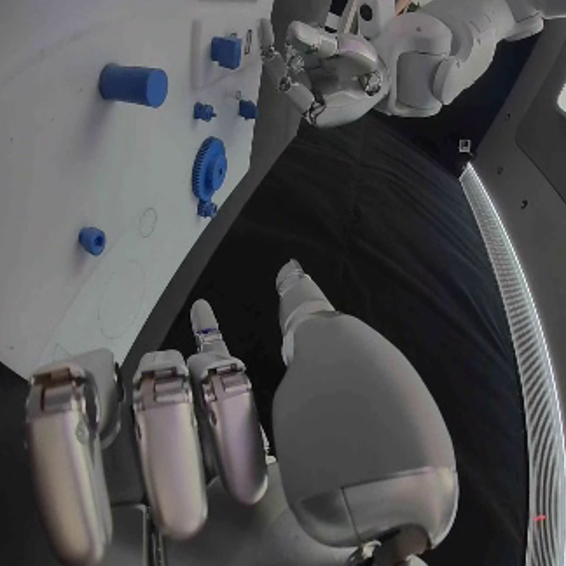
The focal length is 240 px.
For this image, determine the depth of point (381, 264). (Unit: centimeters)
Maybe 97 centimeters.
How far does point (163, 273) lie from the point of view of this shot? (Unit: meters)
I'd say 0.25 meters.
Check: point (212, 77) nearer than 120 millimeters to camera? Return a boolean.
false
